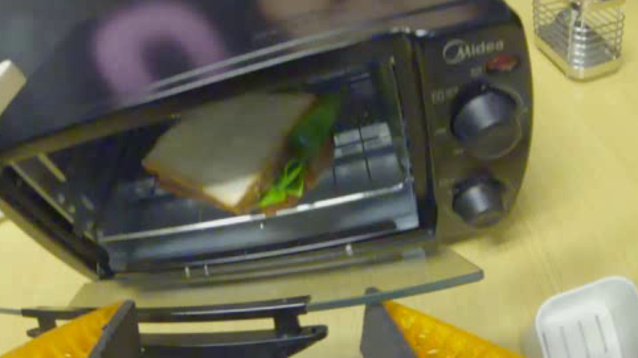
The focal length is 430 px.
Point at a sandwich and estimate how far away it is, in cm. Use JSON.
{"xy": [241, 153], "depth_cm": 29.7}
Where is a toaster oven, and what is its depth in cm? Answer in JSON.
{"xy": [347, 17], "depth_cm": 20.7}
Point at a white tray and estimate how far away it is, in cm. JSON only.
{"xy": [594, 325], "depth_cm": 19.0}
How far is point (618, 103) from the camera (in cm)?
33.0
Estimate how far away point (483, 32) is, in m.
0.173
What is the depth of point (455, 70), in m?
0.187
